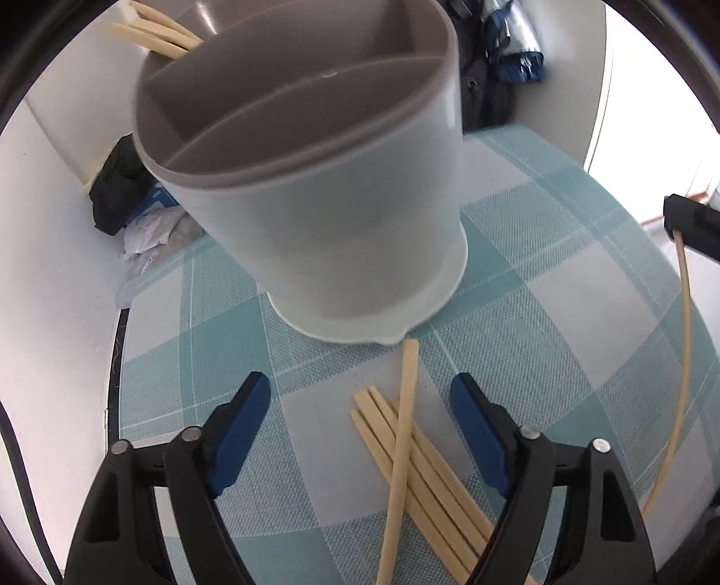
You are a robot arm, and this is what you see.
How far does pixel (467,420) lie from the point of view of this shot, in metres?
0.094 metres

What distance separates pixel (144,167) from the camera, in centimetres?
68.7 centimetres

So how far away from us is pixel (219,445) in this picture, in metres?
0.067 metres

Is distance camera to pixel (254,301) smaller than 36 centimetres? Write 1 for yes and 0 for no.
1

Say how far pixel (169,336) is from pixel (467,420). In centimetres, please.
21.1 centimetres

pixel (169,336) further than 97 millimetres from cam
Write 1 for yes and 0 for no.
1

